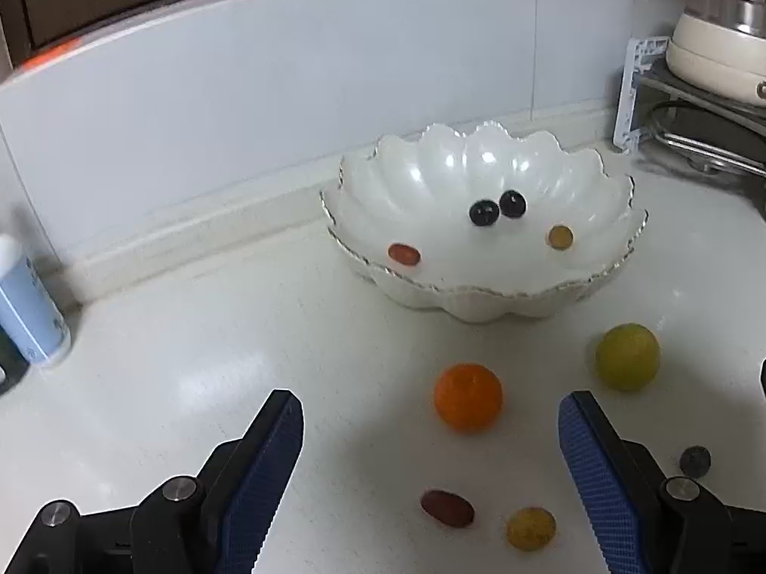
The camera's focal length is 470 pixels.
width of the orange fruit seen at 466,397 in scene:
4 cm
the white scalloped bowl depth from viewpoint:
49 cm
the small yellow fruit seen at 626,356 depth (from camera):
30 cm
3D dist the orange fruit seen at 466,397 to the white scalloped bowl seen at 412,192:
27 cm
